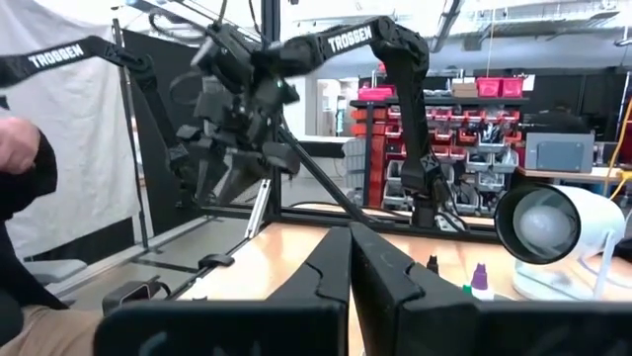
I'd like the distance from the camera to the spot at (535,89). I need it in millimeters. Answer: Close to 3734 millimeters.
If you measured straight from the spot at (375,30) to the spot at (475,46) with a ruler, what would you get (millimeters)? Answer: Best guess: 4311 millimeters.
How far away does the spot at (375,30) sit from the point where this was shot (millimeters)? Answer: It's about 560 millimeters away.
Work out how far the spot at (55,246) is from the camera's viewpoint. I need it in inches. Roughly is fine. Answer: 74 inches.
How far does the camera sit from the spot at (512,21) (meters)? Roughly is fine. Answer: That's 3.95 meters.
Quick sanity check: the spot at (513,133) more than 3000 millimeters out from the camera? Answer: no
